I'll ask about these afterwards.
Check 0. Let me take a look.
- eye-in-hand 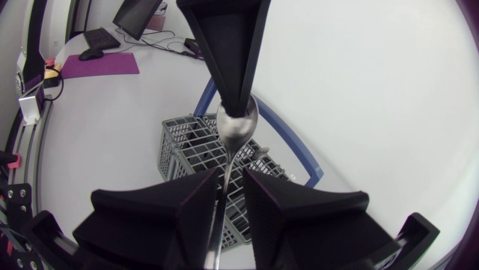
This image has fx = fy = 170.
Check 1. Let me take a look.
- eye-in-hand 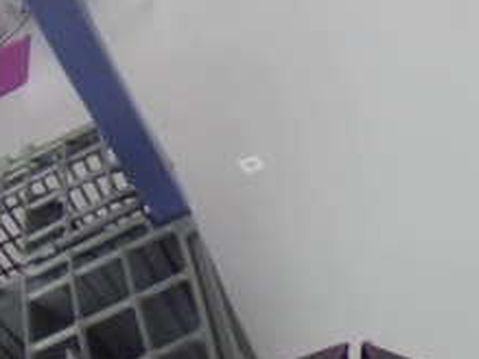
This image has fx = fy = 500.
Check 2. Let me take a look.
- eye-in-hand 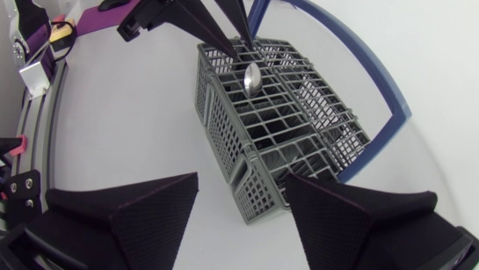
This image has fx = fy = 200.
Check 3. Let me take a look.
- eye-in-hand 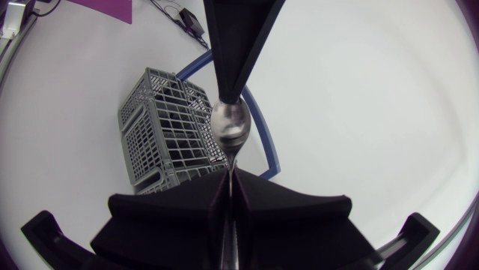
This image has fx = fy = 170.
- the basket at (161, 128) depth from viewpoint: 19.7 cm
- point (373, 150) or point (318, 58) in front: point (373, 150)
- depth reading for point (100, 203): 16.9 cm
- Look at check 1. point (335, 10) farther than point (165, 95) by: 7.3 cm
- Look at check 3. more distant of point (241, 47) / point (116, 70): point (116, 70)
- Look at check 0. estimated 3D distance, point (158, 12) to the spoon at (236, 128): 147.1 cm
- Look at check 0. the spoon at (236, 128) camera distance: 11.2 cm
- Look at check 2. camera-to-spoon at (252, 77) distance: 19.0 cm
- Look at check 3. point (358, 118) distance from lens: 58.6 cm
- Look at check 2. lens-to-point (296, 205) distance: 9.9 cm
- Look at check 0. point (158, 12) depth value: 106.8 cm
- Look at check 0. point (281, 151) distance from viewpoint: 55.3 cm
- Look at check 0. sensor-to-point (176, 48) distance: 98.7 cm
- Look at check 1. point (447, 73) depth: 39.5 cm
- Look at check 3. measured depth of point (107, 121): 24.6 cm
